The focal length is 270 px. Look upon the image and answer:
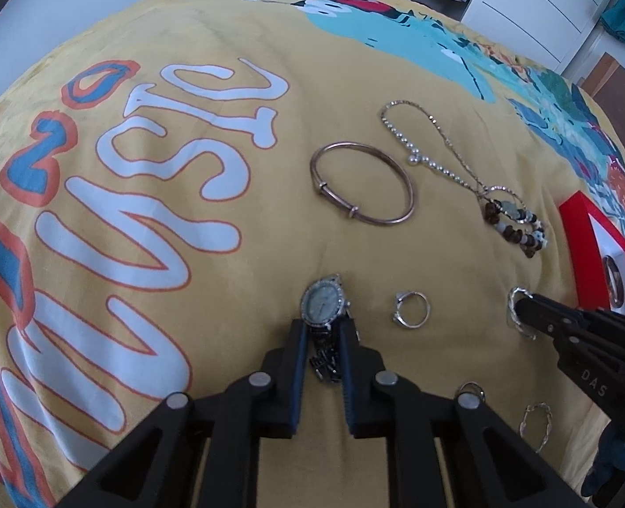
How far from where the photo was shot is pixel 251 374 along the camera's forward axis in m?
0.08

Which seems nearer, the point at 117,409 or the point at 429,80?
the point at 117,409

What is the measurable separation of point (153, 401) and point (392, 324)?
10.8 cm

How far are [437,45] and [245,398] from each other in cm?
57.8

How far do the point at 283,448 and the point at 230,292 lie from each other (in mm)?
66

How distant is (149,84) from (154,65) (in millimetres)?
41

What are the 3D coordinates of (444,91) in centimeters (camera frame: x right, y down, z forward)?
(14.6, -18.4, 23.7)

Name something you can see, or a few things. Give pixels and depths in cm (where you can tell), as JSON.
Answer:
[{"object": "small ring", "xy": [472, 386]}, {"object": "watch", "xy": [324, 303], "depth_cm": 11.2}]

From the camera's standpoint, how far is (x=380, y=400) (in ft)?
0.23

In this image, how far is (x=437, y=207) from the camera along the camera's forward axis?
0.16 m

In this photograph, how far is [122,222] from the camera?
105mm

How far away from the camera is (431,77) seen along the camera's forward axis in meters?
0.25

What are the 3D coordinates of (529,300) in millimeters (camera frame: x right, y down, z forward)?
(138, 29, 130)

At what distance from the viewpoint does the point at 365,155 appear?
16.9 centimetres

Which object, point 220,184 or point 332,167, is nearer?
point 220,184

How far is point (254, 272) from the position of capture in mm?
113

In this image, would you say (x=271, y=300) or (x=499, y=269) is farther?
(x=499, y=269)

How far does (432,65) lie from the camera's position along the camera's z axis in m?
0.28
